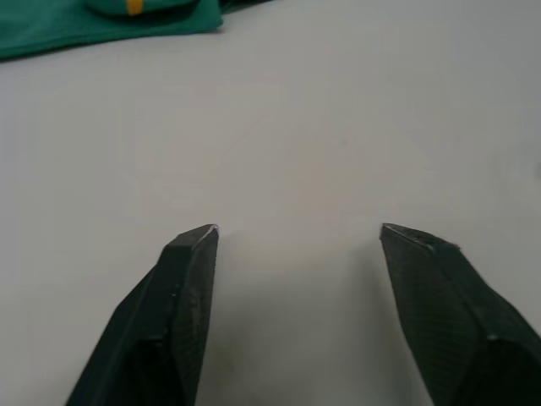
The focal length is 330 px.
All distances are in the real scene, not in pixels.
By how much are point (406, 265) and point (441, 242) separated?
0.011 metres

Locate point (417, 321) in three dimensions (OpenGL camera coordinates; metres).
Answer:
(0.034, -0.027, -0.075)

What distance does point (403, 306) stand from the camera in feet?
0.275

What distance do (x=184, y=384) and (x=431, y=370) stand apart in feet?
0.166

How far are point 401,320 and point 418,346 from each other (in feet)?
0.035

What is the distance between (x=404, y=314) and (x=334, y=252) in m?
0.030

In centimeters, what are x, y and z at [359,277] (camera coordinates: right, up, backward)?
(2.8, -2.3, -10.2)

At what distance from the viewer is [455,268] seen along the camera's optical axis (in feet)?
0.220

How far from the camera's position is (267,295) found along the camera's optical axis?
97 millimetres

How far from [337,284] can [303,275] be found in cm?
1.1

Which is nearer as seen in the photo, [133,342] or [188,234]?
[133,342]

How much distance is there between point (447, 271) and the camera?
0.066 meters

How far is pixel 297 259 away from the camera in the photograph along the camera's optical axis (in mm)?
105

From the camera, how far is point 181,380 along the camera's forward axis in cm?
6.2

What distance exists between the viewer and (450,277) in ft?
0.212

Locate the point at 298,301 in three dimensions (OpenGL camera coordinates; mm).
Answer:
(8, -29, -97)

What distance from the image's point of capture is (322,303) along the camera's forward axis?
0.097 metres

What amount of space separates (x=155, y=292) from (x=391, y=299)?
0.068 metres

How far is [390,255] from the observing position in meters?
0.092

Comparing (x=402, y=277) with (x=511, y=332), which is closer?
(x=511, y=332)

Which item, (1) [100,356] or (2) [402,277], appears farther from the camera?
(2) [402,277]
